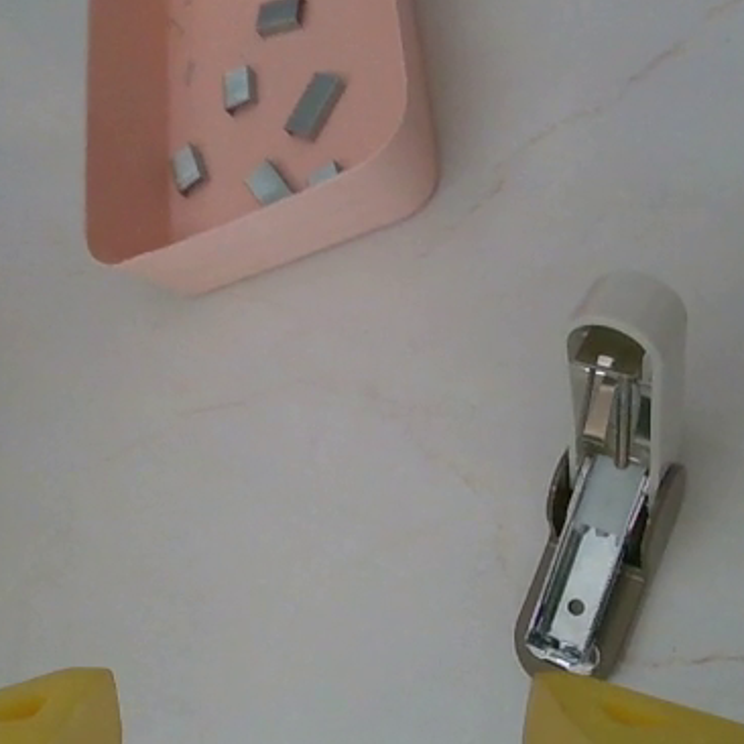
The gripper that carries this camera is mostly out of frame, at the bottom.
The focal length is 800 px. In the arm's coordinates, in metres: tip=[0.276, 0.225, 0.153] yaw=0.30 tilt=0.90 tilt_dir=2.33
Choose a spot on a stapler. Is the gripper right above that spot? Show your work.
Stapler: pixel (606, 515)
Where the gripper would land: (580, 692)
Gap right in the picture ≈ 0.015 m
Gap up in the picture ≈ 0.042 m
Picture right, in the arm's axes = (cos(yaw), sin(yaw)) = (cos(0.30), sin(0.30)) = (0.955, 0.296)
Picture up, in the arm's axes = (-sin(yaw), cos(yaw)) = (-0.296, 0.955)
Move = gap right × picture right + gap up × picture up = 0.015 × (0.955, 0.296) + 0.042 × (-0.296, 0.955) = (0.002, 0.045) m
Target = tip + move = (0.276, 0.225) + (0.002, 0.045) = (0.278, 0.270) m
Length of the move = √(0.002² + 0.045²) = 0.045 m
Lined up (within 0.02 m)? 0.045 ≥ 0.02, so no
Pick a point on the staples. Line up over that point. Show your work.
Staples: pixel (316, 104)
Where the gripper would land: (580, 692)
Gap right in the picture ≈ -0.075 m
Gap up in the picture ≈ 0.211 m
Picture right, in the arm's axes = (cos(yaw), sin(yaw)) = (cos(0.30), sin(0.30)) = (0.955, 0.296)
Picture up, in the arm's axes = (-sin(yaw), cos(yaw)) = (-0.296, 0.955)
Move = gap right × picture right + gap up × picture up = -0.075 × (0.955, 0.296) + 0.211 × (-0.296, 0.955) = (-0.134, 0.179) m
Target = tip + move = (0.276, 0.225) + (-0.134, 0.179) = (0.142, 0.404) m
Length of the move = √((-0.134)² + 0.179²) = 0.224 m
Lined up already (within 0.02 m)? 0.224 ≥ 0.02, so no
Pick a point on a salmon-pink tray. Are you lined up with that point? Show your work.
Salmon-pink tray: pixel (277, 244)
Where the gripper would land: (580, 692)
Gap right in the picture ≈ -0.084 m
Gap up in the picture ≈ 0.146 m
Picture right, in the arm's axes = (cos(yaw), sin(yaw)) = (cos(0.30), sin(0.30)) = (0.955, 0.296)
Picture up, in the arm's axes = (-sin(yaw), cos(yaw)) = (-0.296, 0.955)
Move = gap right × picture right + gap up × picture up = -0.084 × (0.955, 0.296) + 0.146 × (-0.296, 0.955) = (-0.123, 0.115) m
Target = tip + move = (0.276, 0.225) + (-0.123, 0.115) = (0.153, 0.340) m
Length of the move = √((-0.123)² + 0.115²) = 0.168 m
Lined up (within 0.02 m)? 0.168 ≥ 0.02, so no
